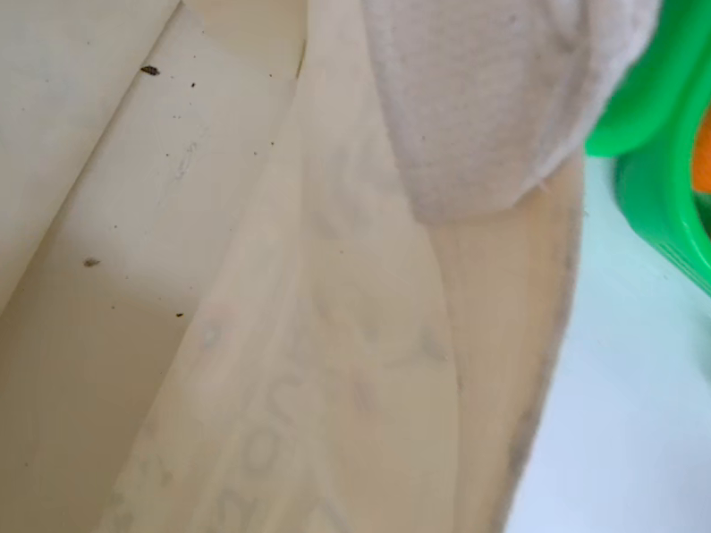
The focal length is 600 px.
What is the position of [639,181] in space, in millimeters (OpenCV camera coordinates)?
(181, -51, 352)

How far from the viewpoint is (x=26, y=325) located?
0.330 meters

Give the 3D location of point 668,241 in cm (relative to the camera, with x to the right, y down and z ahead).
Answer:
(20.5, -1.5, 36.0)

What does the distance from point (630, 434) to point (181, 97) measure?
0.352 meters

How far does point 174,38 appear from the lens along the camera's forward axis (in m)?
0.340

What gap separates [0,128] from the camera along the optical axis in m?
0.282

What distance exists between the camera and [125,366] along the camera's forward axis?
336 millimetres

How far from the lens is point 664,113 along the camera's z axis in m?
0.303

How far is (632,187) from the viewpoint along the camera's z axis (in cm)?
36.9

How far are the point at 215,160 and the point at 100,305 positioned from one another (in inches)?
3.54

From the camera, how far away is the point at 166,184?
34.0 cm

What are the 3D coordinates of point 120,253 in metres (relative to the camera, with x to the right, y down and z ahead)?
(-0.116, -0.007, 0.337)

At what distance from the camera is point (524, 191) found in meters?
0.083

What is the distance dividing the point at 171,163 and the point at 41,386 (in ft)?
0.397

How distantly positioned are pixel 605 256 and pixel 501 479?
0.357 metres

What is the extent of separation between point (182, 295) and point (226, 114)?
9.4cm

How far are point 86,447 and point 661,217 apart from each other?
33.5cm

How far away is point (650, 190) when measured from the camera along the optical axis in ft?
1.103
